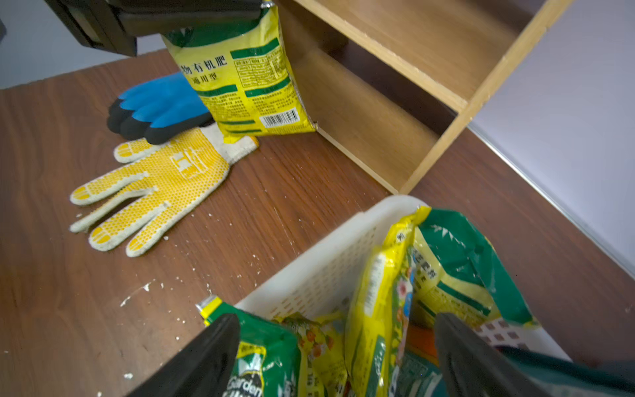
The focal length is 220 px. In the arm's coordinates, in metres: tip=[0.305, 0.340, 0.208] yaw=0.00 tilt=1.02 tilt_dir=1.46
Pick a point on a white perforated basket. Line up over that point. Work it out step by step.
White perforated basket: pixel (312, 287)
Spot straight below the gripper: (300, 335)
Offset right in the image ≈ 0.007 m
Offset up in the image ≈ 0.035 m
Image right, in the arm's axes = (cos(yaw), sin(yaw)) = (cos(0.00), sin(0.00)) = (1.000, 0.000)
Image up, in the arm's axes = (-sin(yaw), cos(yaw)) = (0.000, 1.000)
Move = offset right × image right + offset up × image up = 0.007 × (1.000, 0.000) + 0.035 × (0.000, 1.000) = (0.007, 0.035) m
Goal = tip + move = (0.305, 0.340) + (0.007, 0.035) = (0.312, 0.375) m
Length of the move = √(0.007² + 0.035²) = 0.036 m
Lined up already (within 0.02 m)? 0.036 ≥ 0.02, so no
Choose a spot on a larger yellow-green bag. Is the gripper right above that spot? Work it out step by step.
Larger yellow-green bag: pixel (230, 57)
Spot straight below the gripper: (300, 335)
Offset right in the image ≈ -0.083 m
Offset up in the image ≈ 0.187 m
Image right, in the arm's axes = (cos(yaw), sin(yaw)) = (cos(0.00), sin(0.00)) = (1.000, 0.000)
Image up, in the arm's axes = (-sin(yaw), cos(yaw)) = (0.000, 1.000)
Move = offset right × image right + offset up × image up = -0.083 × (1.000, 0.000) + 0.187 × (0.000, 1.000) = (-0.083, 0.187) m
Goal = tip + move = (0.305, 0.340) + (-0.083, 0.187) = (0.222, 0.527) m
Length of the move = √((-0.083)² + 0.187²) = 0.205 m
Lined up (within 0.02 m)? 0.205 ≥ 0.02, so no
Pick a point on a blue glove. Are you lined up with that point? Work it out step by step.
Blue glove: pixel (161, 108)
Spot straight below the gripper: (300, 335)
Offset right in the image ≈ -0.231 m
Offset up in the image ≈ 0.282 m
Image right, in the arm's axes = (cos(yaw), sin(yaw)) = (cos(0.00), sin(0.00)) = (1.000, 0.000)
Image up, in the arm's axes = (-sin(yaw), cos(yaw)) = (0.000, 1.000)
Move = offset right × image right + offset up × image up = -0.231 × (1.000, 0.000) + 0.282 × (0.000, 1.000) = (-0.231, 0.282) m
Goal = tip + move = (0.305, 0.340) + (-0.231, 0.282) = (0.074, 0.622) m
Length of the move = √((-0.231)² + 0.282²) = 0.365 m
Lined up (within 0.02 m)? 0.365 ≥ 0.02, so no
